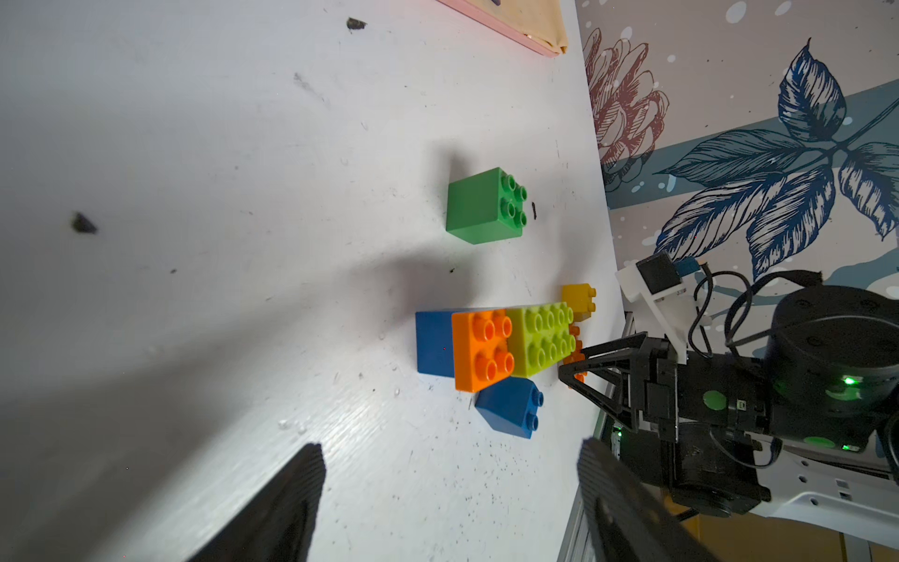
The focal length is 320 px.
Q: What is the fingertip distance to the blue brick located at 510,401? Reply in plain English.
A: Around 125 millimeters to the blue brick located at 510,401.
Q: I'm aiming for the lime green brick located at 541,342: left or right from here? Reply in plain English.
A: Right, I think.
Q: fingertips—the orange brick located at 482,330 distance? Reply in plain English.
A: About 50 millimeters from the orange brick located at 482,330.
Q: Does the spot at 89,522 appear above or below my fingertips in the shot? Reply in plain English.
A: The spot at 89,522 appears below the fingertips in the shot.
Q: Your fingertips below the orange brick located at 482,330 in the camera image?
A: Yes.
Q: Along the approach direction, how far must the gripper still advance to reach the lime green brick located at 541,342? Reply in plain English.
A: Approx. 72 millimeters.
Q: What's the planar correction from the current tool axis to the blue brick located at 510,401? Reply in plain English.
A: To line the gripper up with the blue brick located at 510,401 in its own frame, it should move 42 millimeters right and 76 millimeters down.
